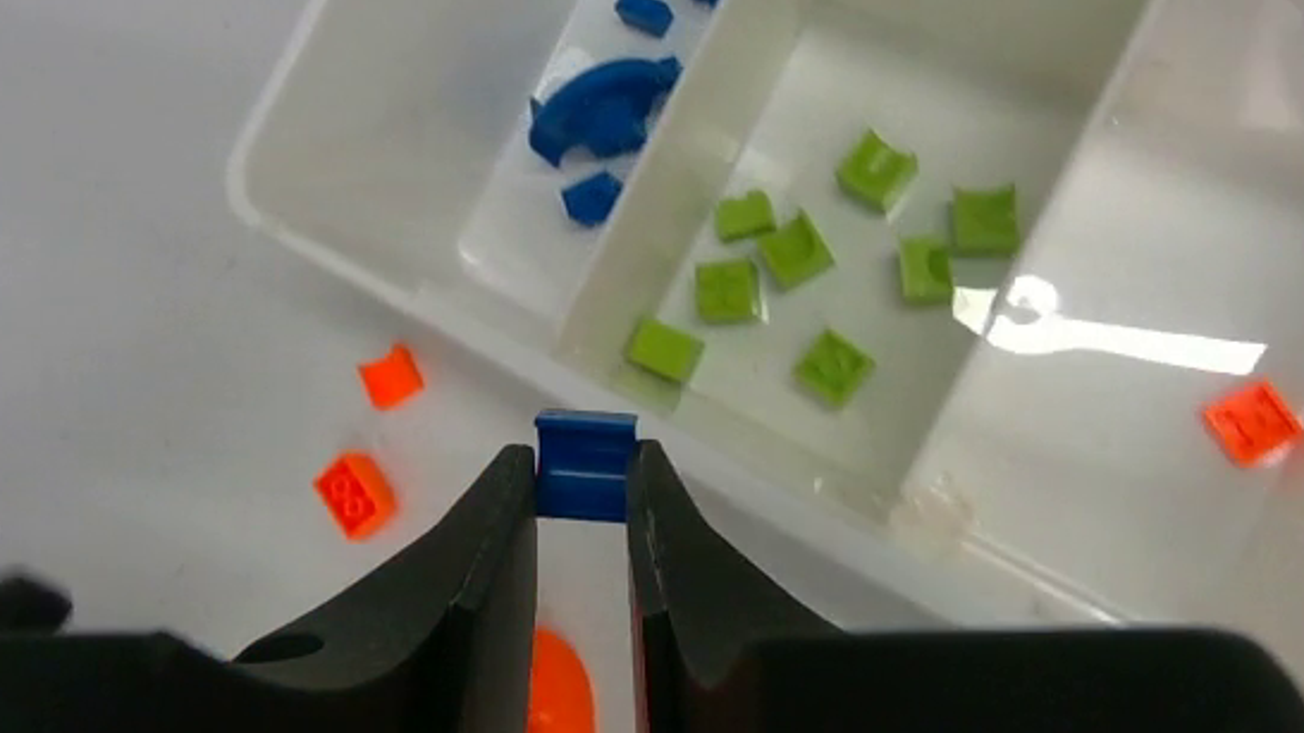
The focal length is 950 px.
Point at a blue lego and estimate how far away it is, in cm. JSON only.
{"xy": [583, 447], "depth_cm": 14.6}
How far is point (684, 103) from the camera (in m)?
0.226
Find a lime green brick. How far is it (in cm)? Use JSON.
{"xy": [796, 251], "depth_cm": 26.5}
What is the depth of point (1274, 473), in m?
0.230
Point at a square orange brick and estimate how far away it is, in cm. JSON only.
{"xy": [1252, 423], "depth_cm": 23.1}
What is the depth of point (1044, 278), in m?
0.251
